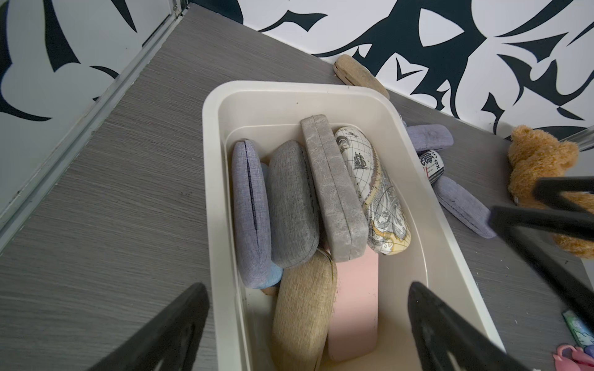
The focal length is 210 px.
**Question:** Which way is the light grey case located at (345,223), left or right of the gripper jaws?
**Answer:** Right.

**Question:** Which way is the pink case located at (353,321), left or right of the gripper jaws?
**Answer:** Right.

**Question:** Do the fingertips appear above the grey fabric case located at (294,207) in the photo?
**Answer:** No.

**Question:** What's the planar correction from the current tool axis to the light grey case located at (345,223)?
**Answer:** 3.6 cm right; 2.4 cm down.

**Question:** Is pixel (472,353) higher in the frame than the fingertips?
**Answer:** No.

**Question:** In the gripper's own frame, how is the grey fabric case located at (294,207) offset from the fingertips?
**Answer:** 0.9 cm left; 3.8 cm down; 12.2 cm forward.

